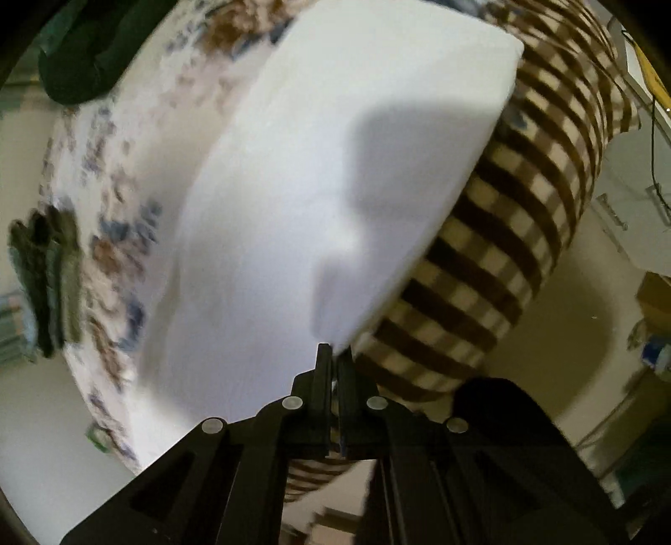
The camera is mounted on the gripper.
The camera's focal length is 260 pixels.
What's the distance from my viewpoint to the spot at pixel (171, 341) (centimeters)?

14.9 centimeters

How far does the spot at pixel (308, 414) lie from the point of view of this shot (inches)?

2.9 inches

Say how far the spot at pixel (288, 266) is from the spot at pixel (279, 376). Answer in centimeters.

6.1 centimeters

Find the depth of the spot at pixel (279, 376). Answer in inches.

5.2 inches

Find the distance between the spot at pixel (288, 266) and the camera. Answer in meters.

0.122 meters

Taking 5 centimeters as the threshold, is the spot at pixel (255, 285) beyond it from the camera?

yes

